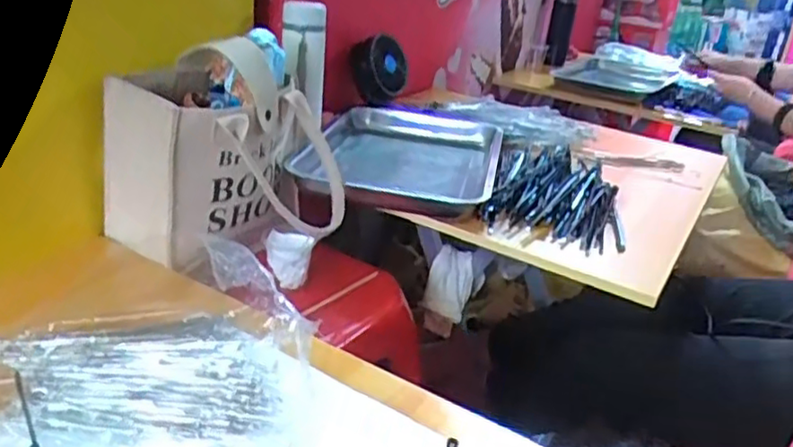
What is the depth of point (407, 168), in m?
0.93
